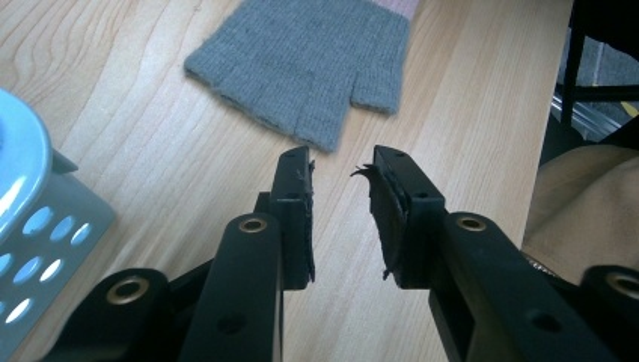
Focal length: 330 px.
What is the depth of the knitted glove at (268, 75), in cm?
19.8
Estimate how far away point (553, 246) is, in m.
0.220
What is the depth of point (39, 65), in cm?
16.0
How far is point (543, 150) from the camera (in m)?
0.299
